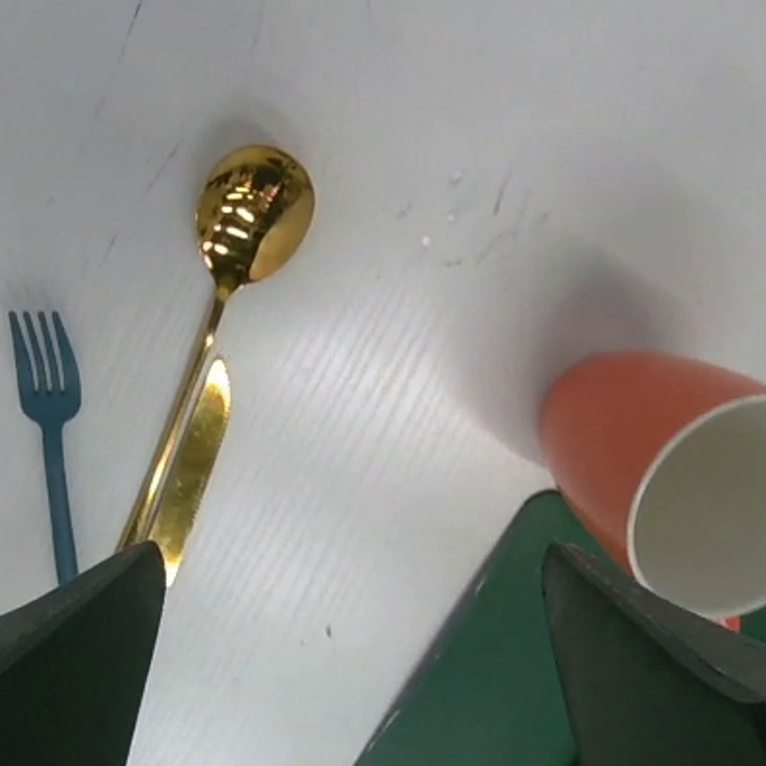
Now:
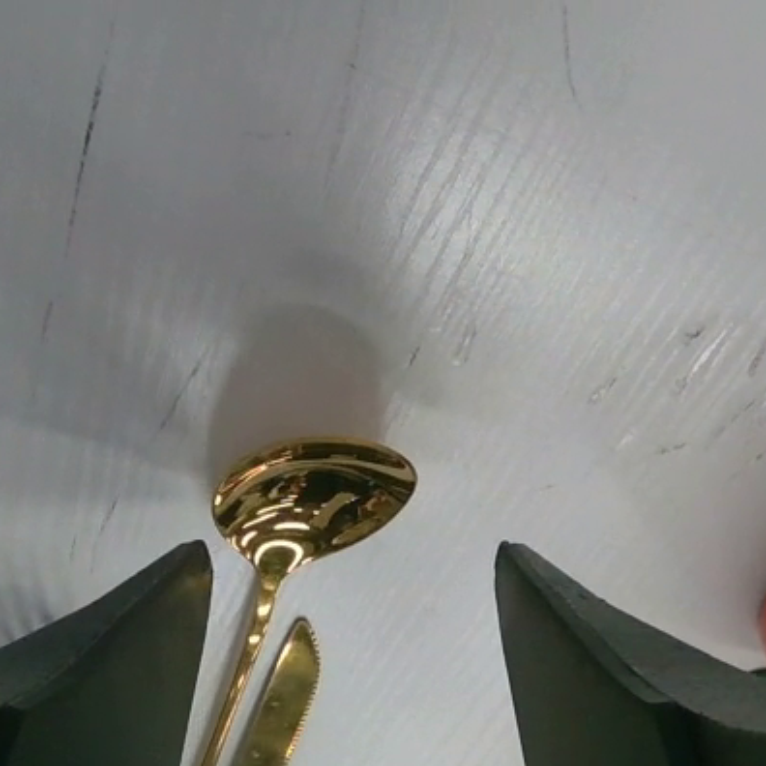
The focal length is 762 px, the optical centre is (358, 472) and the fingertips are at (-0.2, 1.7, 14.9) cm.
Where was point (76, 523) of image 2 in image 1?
[91, 250]
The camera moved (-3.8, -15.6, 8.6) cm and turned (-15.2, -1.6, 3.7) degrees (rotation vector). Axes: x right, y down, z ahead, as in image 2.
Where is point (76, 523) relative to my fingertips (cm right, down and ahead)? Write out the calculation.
Same point in image 1: (91, 250)
Lens distortion: small
Without the rotation = (91, 250) rotated by (15.2, 1.6, -3.7) degrees = (62, 30)
Disparity in y = 30 - 523 = -493 px
Pixels from centre = 30 - 472 = -442 px
Depth = (focal length * move down - pixels from centre * move ahead) / disparity = (762 * (-15.6) - (-442) * 8.6) / (-493) = (-11887.2 - (-3801.2)) / (-493) = -8086 / (-493) = 16.4 cm
Right of the camera = (x - centre x) * depth / focal length = (76 - 358) * 16.4 / 762 = -6.1 cm
Down from the camera = (y - centre y) * depth / focal length = (523 - 472) * 16.4 / 762 = 1.1 cm
Offset = (right, down, depth) - fingertips = (-6.1, 1.1, 16.4) - (-0.2, 1.7, 14.9) = (-5.9, -0.6, 1.5) cm
Between the fingers? no
